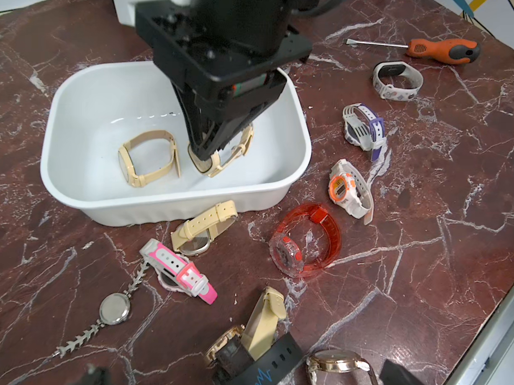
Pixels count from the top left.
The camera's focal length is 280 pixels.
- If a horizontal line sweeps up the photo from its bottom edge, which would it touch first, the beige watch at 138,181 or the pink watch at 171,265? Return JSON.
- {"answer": "the pink watch"}
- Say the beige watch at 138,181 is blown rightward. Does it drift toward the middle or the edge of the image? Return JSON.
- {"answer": "the middle"}
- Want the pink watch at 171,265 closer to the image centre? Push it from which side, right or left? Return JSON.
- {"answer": "left"}
